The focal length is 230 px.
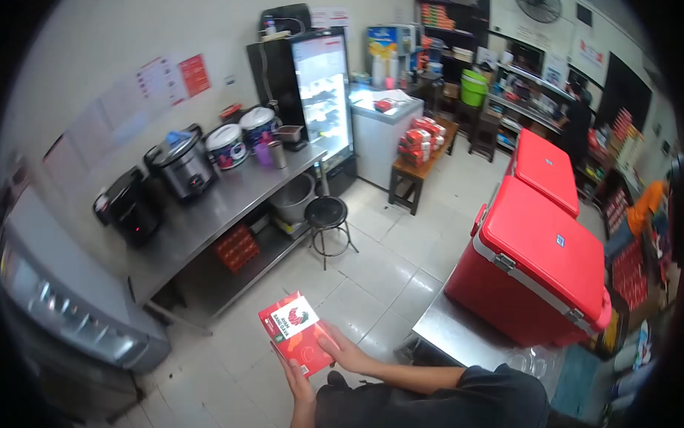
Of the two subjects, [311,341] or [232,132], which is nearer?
[311,341]

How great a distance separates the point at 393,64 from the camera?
194.8cm

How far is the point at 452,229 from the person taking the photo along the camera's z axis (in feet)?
5.96

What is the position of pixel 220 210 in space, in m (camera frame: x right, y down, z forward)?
(-0.805, -0.023, 1.352)

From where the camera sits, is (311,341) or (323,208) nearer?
(311,341)

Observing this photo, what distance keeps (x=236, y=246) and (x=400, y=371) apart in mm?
1392

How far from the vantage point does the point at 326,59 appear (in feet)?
4.08

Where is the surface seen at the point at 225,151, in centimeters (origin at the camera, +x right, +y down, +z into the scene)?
(-75.7, -40.8, 130.6)

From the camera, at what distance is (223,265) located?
1533 millimetres

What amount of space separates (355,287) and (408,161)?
1.05 metres

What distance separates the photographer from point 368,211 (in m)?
2.00

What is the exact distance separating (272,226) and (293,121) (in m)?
0.83

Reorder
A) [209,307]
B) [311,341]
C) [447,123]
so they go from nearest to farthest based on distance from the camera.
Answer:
1. [311,341]
2. [209,307]
3. [447,123]

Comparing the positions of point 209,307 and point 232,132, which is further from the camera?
point 209,307

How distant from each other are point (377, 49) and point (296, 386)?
2.61m

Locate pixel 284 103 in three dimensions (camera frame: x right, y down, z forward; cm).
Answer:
(-40.1, -77.2, 141.9)

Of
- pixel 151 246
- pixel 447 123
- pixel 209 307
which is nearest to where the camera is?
pixel 151 246

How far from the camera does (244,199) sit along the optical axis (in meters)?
1.41

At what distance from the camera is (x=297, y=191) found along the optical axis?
5.697 ft

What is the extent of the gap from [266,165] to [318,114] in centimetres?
61.9

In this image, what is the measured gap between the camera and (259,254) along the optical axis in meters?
1.70

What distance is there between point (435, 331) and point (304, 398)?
20.98 inches

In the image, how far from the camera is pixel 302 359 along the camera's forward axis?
0.40m
